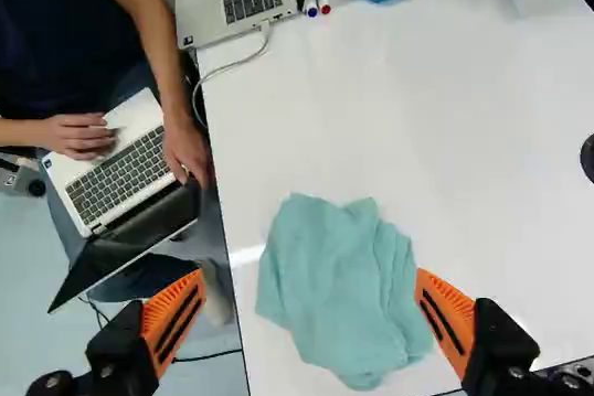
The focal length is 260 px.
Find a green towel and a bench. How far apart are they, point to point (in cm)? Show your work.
Green towel: pixel (343, 290), depth ≈ 27.2 cm
Bench: pixel (470, 141), depth ≈ 33.9 cm
Offset across the image ≈ 24.6 cm
Depth offset = 33.9 − 27.2 = 6.7 cm
Straight-line distance = √(offset across the image² + depth offset²) = √(24.6² + 6.7²) = 25.5 cm
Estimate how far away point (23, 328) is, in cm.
130.8
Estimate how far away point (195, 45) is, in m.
0.46
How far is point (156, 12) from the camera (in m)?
0.52
